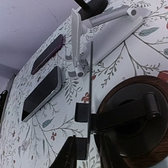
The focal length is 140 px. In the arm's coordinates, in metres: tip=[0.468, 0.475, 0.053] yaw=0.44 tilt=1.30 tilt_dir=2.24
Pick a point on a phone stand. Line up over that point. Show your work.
Phone stand: pixel (137, 112)
Where the gripper would land: (87, 141)
Offset right in the picture ≈ 0.037 m
Offset up in the picture ≈ 0.017 m
Picture right, in the arm's axes = (cos(yaw), sin(yaw)) = (cos(0.44), sin(0.44)) = (0.905, 0.426)
Picture up, in the arm's axes = (-sin(yaw), cos(yaw)) = (-0.426, 0.905)
Move = offset right × picture right + offset up × picture up = 0.037 × (0.905, 0.426) + 0.017 × (-0.426, 0.905) = (0.026, 0.031) m
Goal = tip + move = (0.468, 0.475) + (0.026, 0.031) = (0.494, 0.506) m
Length of the move = √(0.026² + 0.031²) = 0.040 m
Already lined up (within 0.02 m)? 0.040 ≥ 0.02, so no
